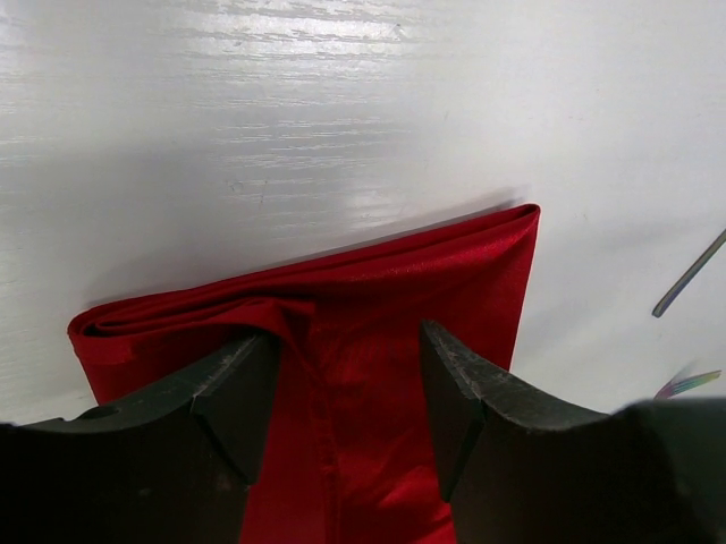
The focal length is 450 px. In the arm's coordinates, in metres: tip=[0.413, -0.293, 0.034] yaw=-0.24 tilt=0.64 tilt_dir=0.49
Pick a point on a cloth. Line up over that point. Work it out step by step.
Cloth: at (348, 476)
Where the gripper would land: (328, 305)
Offset right in the picture ~ 0.006 m
Offset up in the picture ~ -0.098 m
Picture right, in the arm's axes = (cos(yaw), sin(yaw)) = (cos(-0.24), sin(-0.24)) = (0.971, -0.238)
Picture up, in the arm's axes = (-sin(yaw), cos(yaw)) = (0.238, 0.971)
Move = offset right * picture right + offset up * picture up = 0.006 * (0.971, -0.238) + (-0.098) * (0.238, 0.971) = (-0.017, -0.097) m
New position = tip + move = (0.413, -0.293) + (-0.017, -0.097) = (0.396, -0.390) m
Length of the move = sqrt((-0.017)**2 + (-0.097)**2) = 0.098 m
Lined up before the move (within 0.02 m)? 0.098 >= 0.02, so no
